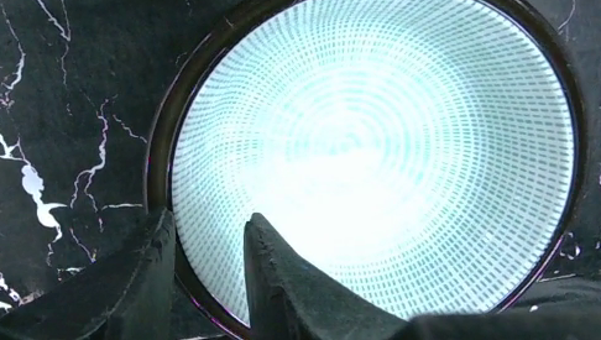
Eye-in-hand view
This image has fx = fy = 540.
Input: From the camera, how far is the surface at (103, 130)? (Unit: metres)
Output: Approx. 0.201 meters
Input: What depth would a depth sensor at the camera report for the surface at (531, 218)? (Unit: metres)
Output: Approx. 0.170 meters
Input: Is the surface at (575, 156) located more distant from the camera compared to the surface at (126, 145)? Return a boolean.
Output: False
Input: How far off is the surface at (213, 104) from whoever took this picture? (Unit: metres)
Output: Approx. 0.144 meters
